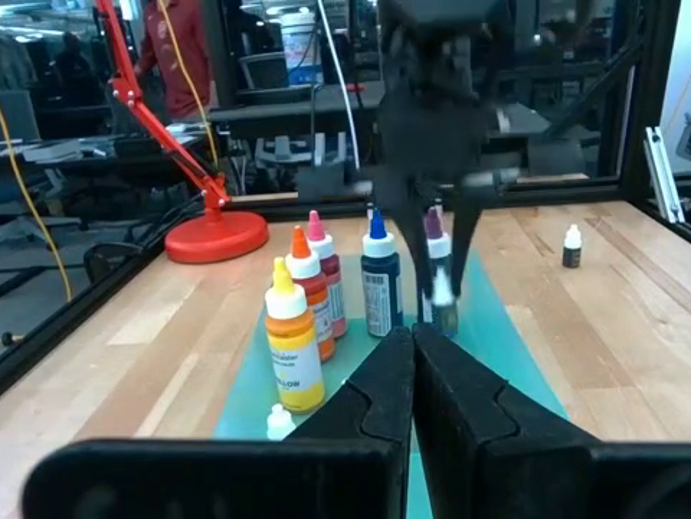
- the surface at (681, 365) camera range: 0.3 meters
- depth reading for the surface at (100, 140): 1.8 meters
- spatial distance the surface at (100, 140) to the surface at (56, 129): 1.2 meters
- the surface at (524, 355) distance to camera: 0.4 meters
